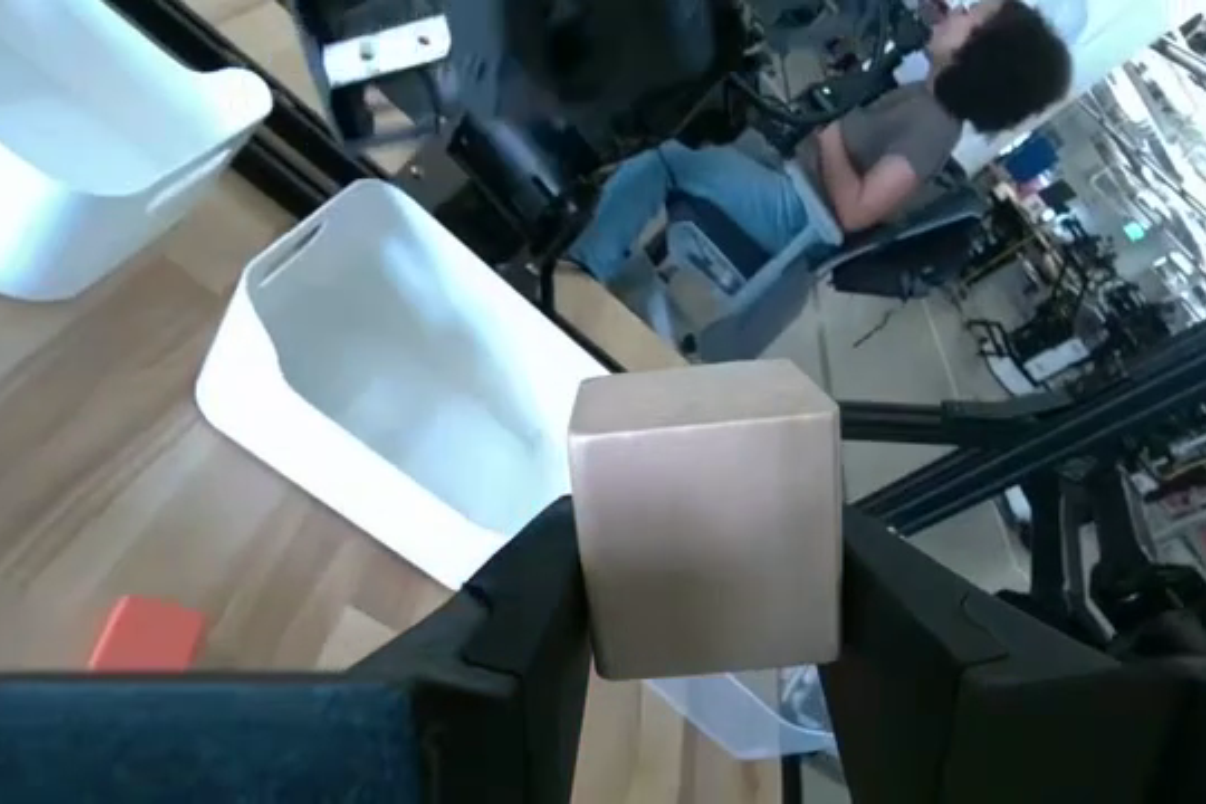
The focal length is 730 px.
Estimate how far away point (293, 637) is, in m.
0.31
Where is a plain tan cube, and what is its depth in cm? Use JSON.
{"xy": [706, 465], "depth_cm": 8.4}
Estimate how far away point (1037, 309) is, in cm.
360.3
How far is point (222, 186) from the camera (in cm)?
41.6
